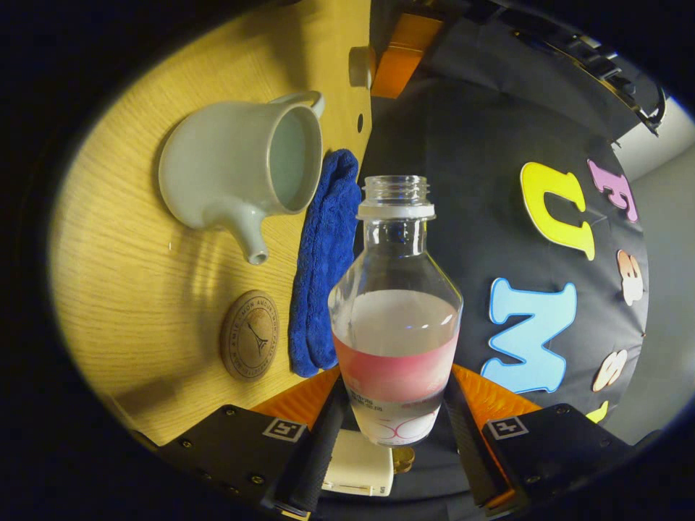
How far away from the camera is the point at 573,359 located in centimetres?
37.3

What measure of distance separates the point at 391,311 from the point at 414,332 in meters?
0.012

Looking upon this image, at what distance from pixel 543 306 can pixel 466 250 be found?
270mm

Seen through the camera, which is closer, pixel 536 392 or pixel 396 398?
pixel 396 398

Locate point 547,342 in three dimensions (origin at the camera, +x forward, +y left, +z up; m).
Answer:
(0.399, -0.498, -0.243)

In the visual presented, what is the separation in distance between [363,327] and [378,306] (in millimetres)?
10

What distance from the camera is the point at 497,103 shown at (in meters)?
0.560

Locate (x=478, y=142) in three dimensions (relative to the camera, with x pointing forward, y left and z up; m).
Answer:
(0.535, -0.368, 0.412)

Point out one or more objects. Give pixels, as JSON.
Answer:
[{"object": "clear water bottle", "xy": [397, 312]}, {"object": "pale round lid", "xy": [361, 67]}, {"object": "blue towel", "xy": [323, 261]}, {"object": "teapot", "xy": [234, 174]}]

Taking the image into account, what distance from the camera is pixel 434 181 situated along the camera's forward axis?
1.787ft

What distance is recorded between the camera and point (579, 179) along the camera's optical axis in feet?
1.570

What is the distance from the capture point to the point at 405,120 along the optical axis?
0.555 metres

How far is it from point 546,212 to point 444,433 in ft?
2.421

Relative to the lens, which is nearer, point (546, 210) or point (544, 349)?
point (544, 349)

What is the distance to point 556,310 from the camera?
0.413 meters

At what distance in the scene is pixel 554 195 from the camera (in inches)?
19.04

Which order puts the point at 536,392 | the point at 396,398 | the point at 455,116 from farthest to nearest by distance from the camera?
1. the point at 455,116
2. the point at 536,392
3. the point at 396,398

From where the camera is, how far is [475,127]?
0.543 meters
